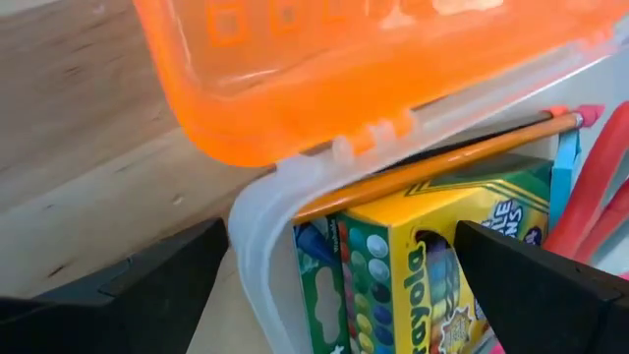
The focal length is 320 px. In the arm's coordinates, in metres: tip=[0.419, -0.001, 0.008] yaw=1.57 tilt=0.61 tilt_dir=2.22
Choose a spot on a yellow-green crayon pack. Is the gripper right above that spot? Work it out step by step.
Yellow-green crayon pack: pixel (416, 315)
Where the gripper would land: (345, 235)
Error right in the image ≈ 0.020 m
Error up in the image ≈ -0.027 m
Image right, in the arm's axes = (cos(yaw), sin(yaw)) = (cos(1.57), sin(1.57)) = (0.001, 1.000)
Image up, in the arm's axes = (-sin(yaw), cos(yaw)) = (-1.000, 0.001)
Move = error right × image right + error up × image up = 0.020 × (0.001, 1.000) + (-0.027) × (-1.000, 0.001) = (0.027, 0.020) m
Target = tip + move = (0.419, -0.001) + (0.027, 0.020) = (0.446, 0.019) m
Distance to move = √(0.027² + 0.020²) = 0.034 m
Lined up (within 0.02 m)? 0.034 ≥ 0.02, so no
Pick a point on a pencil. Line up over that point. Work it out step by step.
Pencil: pixel (391, 181)
Where the gripper would land: (345, 235)
Error right in the image ≈ 0.017 m
Error up in the image ≈ 0.019 m
Image right, in the arm's axes = (cos(yaw), sin(yaw)) = (cos(1.57), sin(1.57)) = (0.001, 1.000)
Image up, in the arm's axes = (-sin(yaw), cos(yaw)) = (-1.000, 0.001)
Move = error right × image right + error up × image up = 0.017 × (0.001, 1.000) + 0.019 × (-1.000, 0.001) = (-0.019, 0.017) m
Target = tip + move = (0.419, -0.001) + (-0.019, 0.017) = (0.400, 0.016) m
Distance to move = √((-0.019)² + 0.017²) = 0.025 m
Lined up before the move (within 0.02 m)? 0.025 ≥ 0.02, so no
